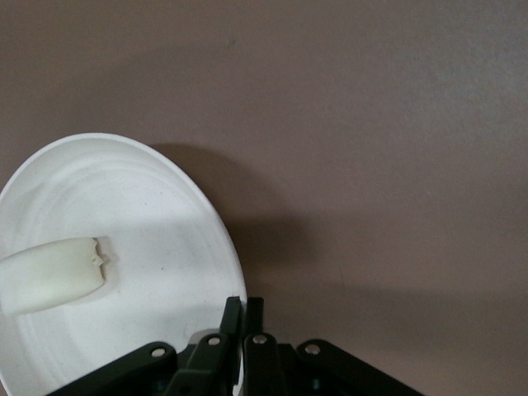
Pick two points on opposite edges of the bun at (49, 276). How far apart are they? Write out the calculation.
Real size: about 4.4 cm
Edges: (40, 245), (58, 305)
Size in the image = sqrt((58 - 40)^2 + (305 - 245)^2) = 63 px
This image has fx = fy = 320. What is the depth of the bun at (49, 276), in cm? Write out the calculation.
Distance = focal length * real size / size in the image = 320 * 4.4 / 63 = 22.3 cm
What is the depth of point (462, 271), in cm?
17.5
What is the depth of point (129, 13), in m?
0.211
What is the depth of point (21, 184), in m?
0.223
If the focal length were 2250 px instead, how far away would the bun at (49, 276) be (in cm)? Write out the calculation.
Distance = focal length * real size / size in the image = 2250 * 4.4 / 63 = 157.1 cm
